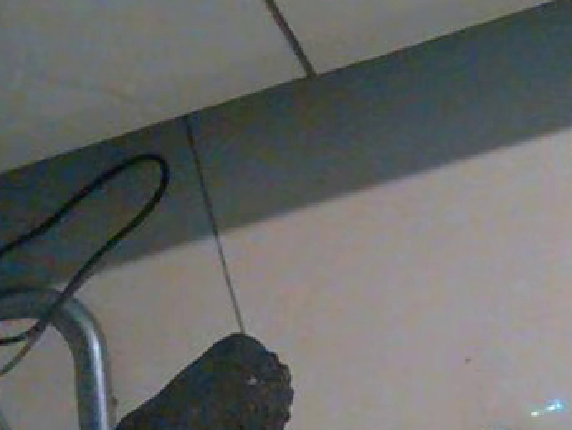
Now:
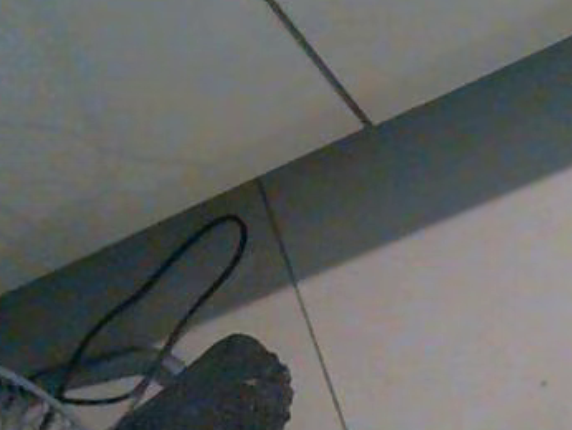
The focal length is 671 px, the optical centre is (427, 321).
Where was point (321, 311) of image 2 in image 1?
[242, 267]
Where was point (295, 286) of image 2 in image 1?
[216, 237]
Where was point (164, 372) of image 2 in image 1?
[63, 318]
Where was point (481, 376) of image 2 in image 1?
[405, 347]
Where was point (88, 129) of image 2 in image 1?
out of view
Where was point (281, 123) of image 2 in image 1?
[218, 59]
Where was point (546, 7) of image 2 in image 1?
out of view
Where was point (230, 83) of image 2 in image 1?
[166, 5]
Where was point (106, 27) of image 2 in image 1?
out of view
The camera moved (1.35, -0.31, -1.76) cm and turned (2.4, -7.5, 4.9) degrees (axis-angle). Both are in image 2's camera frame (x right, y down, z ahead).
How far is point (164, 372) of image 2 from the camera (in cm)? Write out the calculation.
Same point in image 1: (63, 318)
Lens distortion: small
Without the rotation = (63, 318) rotated by (-2.4, 7.5, -4.9) degrees = (171, 371)
Disparity in x = 171 - 164 = 7 px, too small to triangulate
Depth ≈ 73.5 cm
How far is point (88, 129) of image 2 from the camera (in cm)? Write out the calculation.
Same point in image 1: out of view, so can't triangulate
Depth ≈ 46.8 cm
